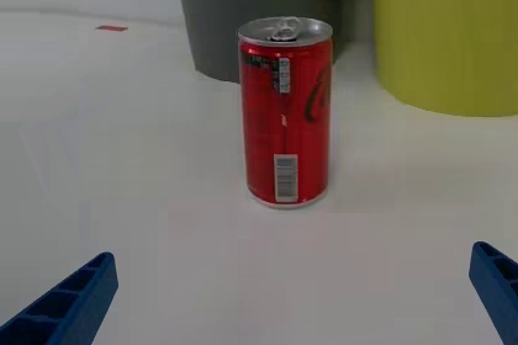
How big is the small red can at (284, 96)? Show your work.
Actual size ≈ 11.0 cm
Endpoints: (284, 17), (284, 206)
Size in the image = 206 - 17 = 189 px
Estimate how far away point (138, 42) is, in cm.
60.3
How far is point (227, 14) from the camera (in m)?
0.445
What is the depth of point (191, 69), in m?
0.518
